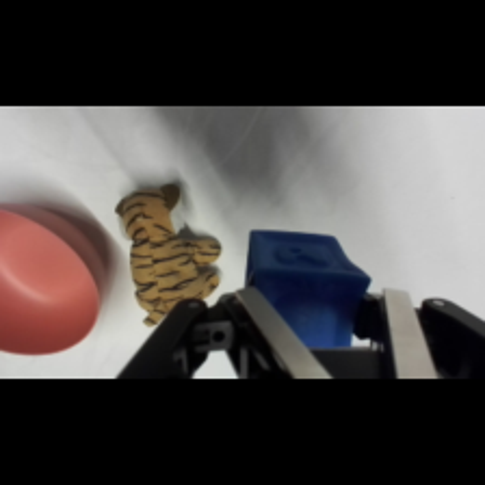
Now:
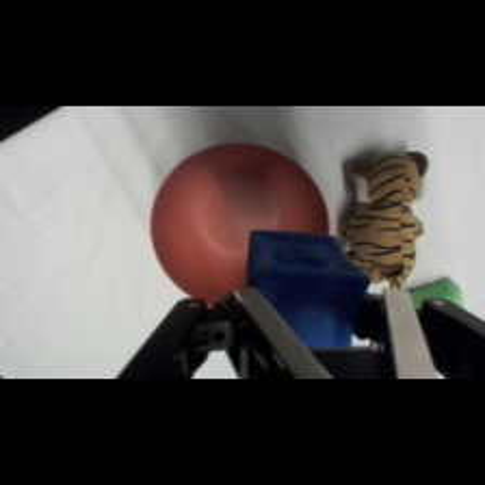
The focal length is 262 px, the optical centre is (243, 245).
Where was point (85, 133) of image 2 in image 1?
out of view
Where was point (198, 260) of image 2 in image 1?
[10, 307]
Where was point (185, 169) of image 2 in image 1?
out of view
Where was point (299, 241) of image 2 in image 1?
on the gripper
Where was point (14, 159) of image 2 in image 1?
out of view
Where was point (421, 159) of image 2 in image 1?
[173, 189]
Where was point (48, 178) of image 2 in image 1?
out of view
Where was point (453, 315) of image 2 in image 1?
on the gripper
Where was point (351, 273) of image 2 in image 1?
on the gripper
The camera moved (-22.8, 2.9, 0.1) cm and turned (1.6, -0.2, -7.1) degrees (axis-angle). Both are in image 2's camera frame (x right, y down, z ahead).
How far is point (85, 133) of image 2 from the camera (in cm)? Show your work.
Same point in image 1: out of view, so can't triangulate
Depth ≈ 27.6 cm
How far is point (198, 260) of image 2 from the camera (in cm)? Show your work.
Same point in image 1: (10, 307)
Lens distortion: small
Corrected for the turn = (10, 307) rotated by (-1.6, 0.2, 7.1) degrees = (4, 285)
Parallax in x = 4 − 198 = -194 px
Pixels from centre = 4 − 243 = -239 px
Depth = (focal length × move right − pixels from centre × move ahead) ÷ parallax = (262 × (-22.8) − (-239) × 0.1) ÷ (-194) = (-5973.6 − (-23.9)) ÷ (-194) = -5949.7 ÷ (-194) = 30.7 cm
